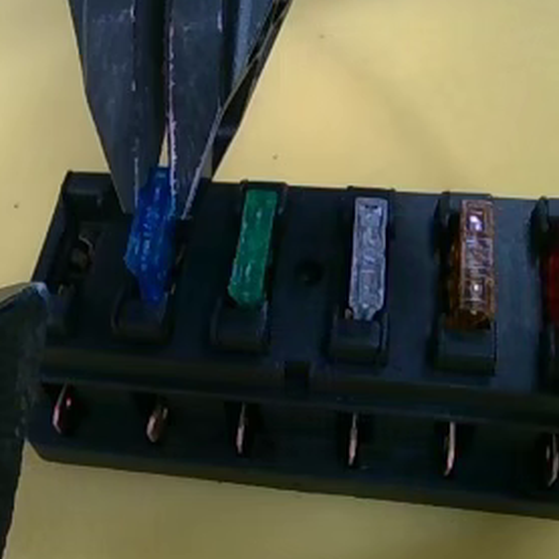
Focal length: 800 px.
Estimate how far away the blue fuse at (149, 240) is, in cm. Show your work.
Physical span ≈ 2.1 cm
Edge pixels: (143, 301), (158, 167)
Span in the image = √((158 - 143)² + (301 - 167)²) = 135 px
Distance = focal length · physical span / span in the image = 800 · 2.1 / 135 = 12.4 cm
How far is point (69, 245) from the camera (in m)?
0.127
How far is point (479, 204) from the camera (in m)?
0.121
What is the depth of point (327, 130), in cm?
17.8
